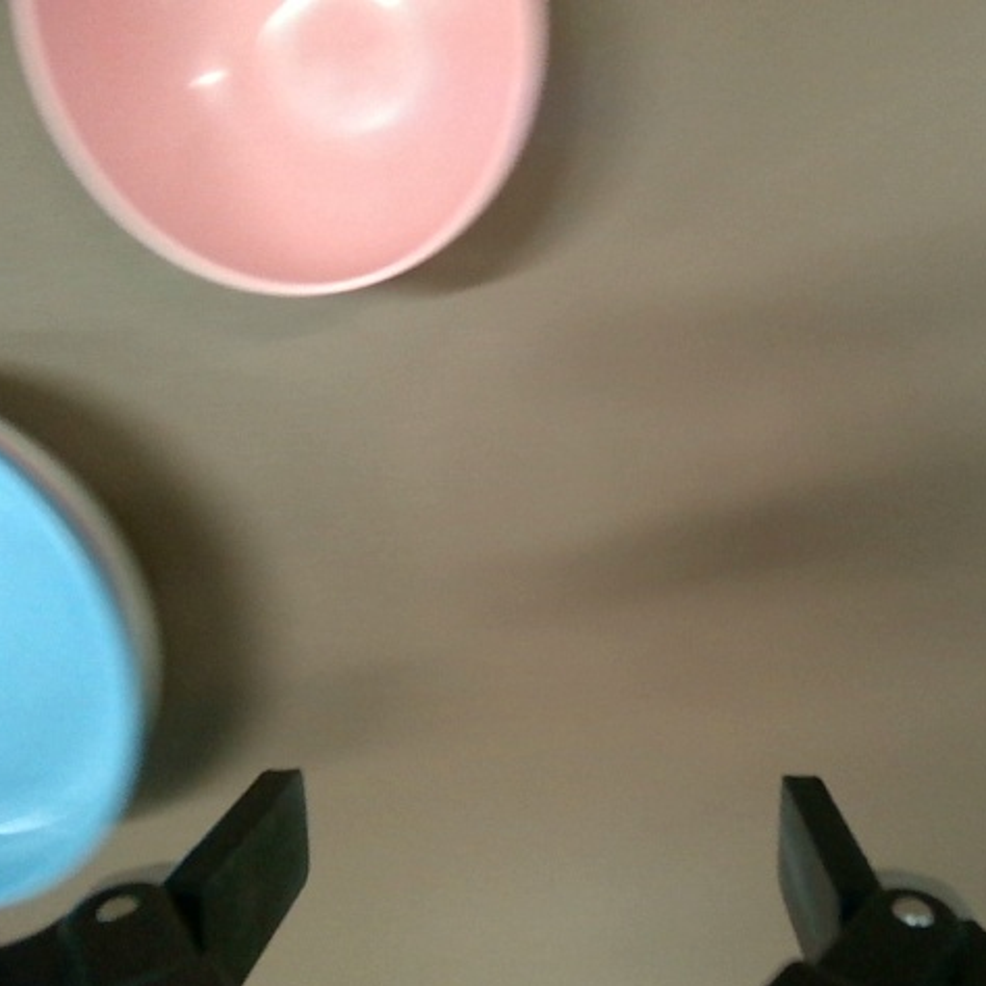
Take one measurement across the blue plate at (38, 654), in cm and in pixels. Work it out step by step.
Physical size ≈ 16.0 cm
Opposite edges: (39, 456), (39, 891)
Size in pixels = 891 - 456 = 435 px
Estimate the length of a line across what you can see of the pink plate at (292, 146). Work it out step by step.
Physical size ≈ 13.2 cm
Opposite edges: (61, 147), (521, 147)
Size in pixels = 521 - 61 = 460 px
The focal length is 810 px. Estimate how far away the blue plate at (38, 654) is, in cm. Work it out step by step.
Depth = focal length · physical size / size in pixels = 810 · 16.0 / 435 = 29.8 cm
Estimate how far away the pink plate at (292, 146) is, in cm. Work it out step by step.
Depth = focal length · physical size / size in pixels = 810 · 13.2 / 460 = 23.2 cm
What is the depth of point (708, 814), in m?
0.329
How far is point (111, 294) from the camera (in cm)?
27.8
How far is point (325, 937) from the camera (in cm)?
35.0
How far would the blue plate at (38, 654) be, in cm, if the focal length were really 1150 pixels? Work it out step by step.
Depth = focal length · physical size / size in pixels = 1150 · 16.0 / 435 = 42.3 cm
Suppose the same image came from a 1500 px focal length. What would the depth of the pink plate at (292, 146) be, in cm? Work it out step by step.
Depth = focal length · physical size / size in pixels = 1500 · 13.2 / 460 = 43.0 cm
